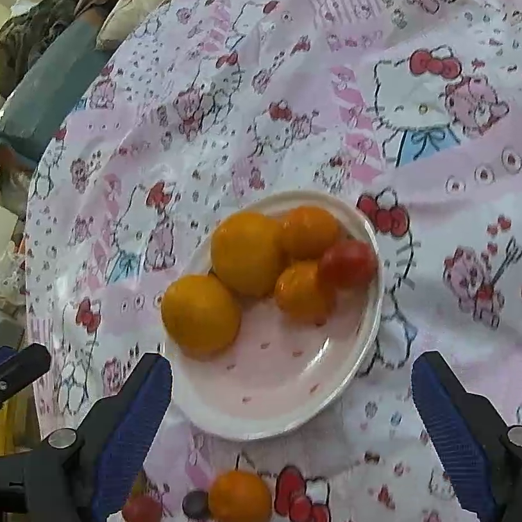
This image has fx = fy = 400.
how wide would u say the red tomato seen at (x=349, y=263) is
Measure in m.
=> 0.037 meters, roughly.
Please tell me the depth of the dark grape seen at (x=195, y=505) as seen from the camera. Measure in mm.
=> Its depth is about 242 millimeters.
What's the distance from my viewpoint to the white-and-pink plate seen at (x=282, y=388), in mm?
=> I'd say 267 millimeters.
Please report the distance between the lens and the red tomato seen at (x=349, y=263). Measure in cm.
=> 23.9 centimeters from the camera.
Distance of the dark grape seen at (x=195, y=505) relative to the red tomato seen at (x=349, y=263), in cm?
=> I'd say 20.6 centimeters.
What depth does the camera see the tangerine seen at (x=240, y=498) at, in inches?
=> The depth is 8.6 inches.
